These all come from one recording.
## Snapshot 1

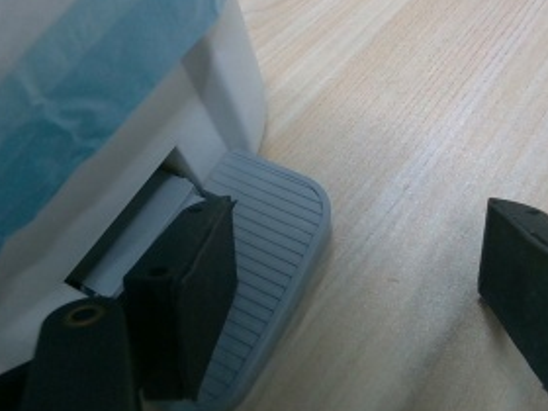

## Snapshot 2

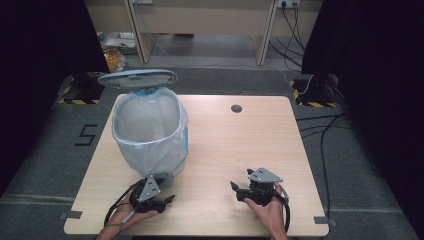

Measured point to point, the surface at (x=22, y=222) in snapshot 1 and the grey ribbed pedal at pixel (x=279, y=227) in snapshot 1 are 6.0 cm apart.
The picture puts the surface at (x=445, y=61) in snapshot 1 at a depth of 15.0 cm.
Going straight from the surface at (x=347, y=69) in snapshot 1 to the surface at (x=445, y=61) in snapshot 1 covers 3.7 cm.
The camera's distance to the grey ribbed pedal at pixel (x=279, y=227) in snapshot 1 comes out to 11.8 cm.
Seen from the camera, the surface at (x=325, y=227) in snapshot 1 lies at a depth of 11.7 cm.
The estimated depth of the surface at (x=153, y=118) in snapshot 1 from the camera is 10.2 cm.
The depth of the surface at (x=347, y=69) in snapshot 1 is 16.0 cm.
